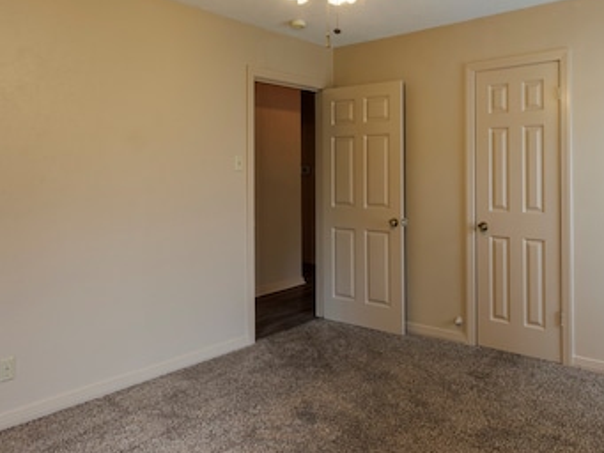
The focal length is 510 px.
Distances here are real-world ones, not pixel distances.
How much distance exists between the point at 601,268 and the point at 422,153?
1522mm

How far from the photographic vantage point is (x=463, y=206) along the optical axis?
3.71 m

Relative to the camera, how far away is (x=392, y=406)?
114 inches

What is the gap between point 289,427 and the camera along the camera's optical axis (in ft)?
9.05

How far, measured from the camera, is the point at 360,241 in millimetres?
4313

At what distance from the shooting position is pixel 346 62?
436 cm

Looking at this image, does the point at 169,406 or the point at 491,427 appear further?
the point at 169,406

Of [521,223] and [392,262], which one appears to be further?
[392,262]

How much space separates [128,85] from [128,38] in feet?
0.97

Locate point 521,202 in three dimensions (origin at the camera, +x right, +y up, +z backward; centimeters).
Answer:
(153, 17, -338)

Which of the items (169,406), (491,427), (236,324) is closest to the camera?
(491,427)

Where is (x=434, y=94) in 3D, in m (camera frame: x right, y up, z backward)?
(1.04, 1.03, -3.78)

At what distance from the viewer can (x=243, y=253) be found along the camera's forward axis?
3961 mm

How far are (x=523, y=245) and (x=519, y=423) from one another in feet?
4.10

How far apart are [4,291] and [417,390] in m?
2.29

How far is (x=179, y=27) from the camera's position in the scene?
3.43m

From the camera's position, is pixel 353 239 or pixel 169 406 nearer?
pixel 169 406

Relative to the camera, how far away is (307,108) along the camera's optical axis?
6.77 m

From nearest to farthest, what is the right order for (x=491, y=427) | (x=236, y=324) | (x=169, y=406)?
(x=491, y=427)
(x=169, y=406)
(x=236, y=324)

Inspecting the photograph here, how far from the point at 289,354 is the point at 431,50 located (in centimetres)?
251

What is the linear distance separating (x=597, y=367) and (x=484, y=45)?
232cm

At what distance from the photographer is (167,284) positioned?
3.55 m

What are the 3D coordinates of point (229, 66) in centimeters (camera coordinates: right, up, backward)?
(-52, 119, -372)
